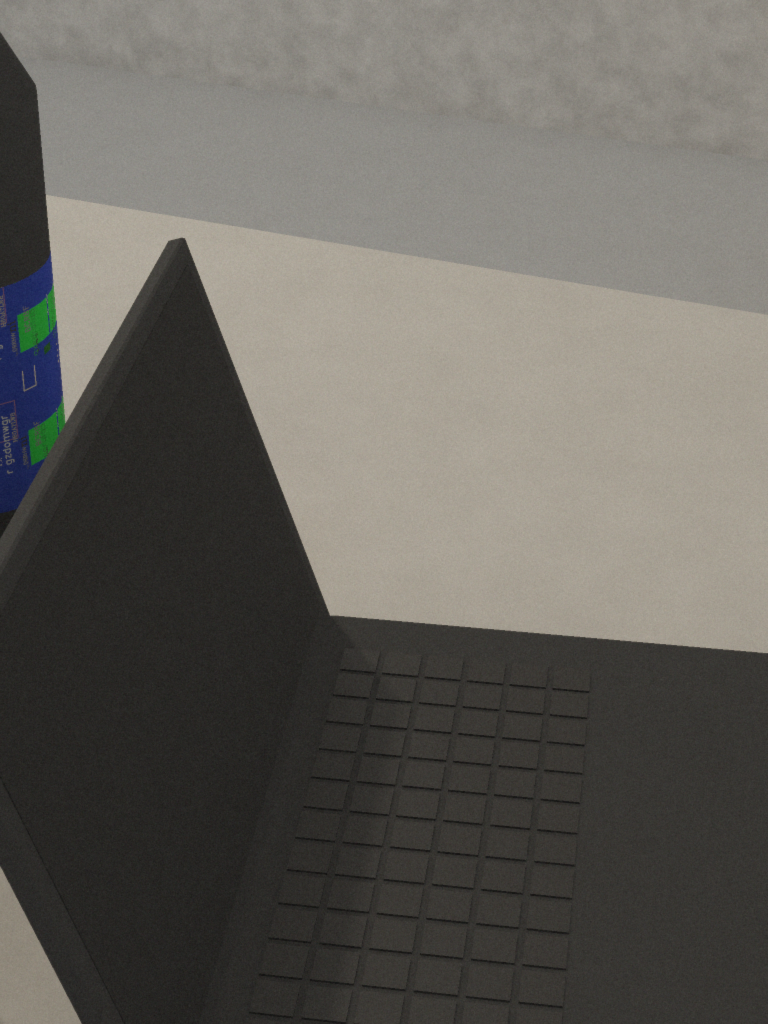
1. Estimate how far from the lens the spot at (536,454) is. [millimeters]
Around 1076 mm.
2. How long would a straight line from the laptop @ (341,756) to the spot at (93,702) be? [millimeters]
Estimated: 193 mm.
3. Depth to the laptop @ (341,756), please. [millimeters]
Estimated at 833 mm.
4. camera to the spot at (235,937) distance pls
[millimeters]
Maybe 742 mm.
